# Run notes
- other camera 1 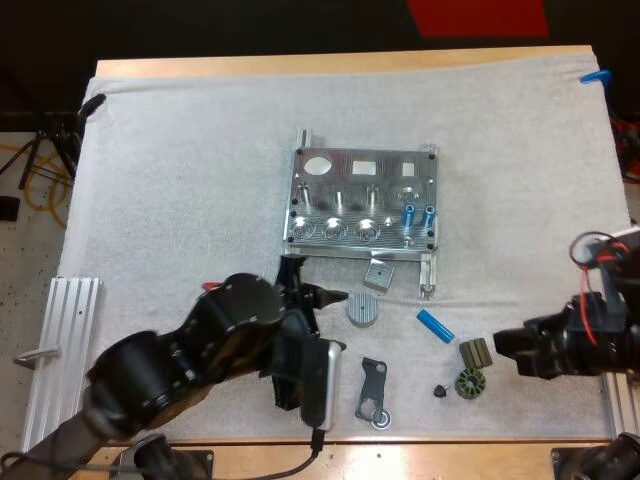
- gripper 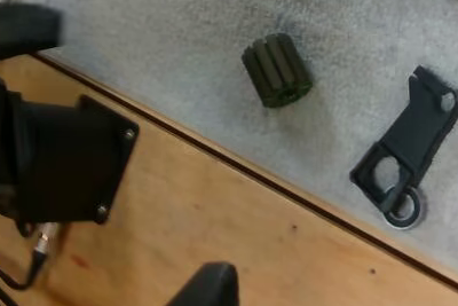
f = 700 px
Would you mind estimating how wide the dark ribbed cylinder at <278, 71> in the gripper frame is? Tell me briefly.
Something like 3.9 cm.

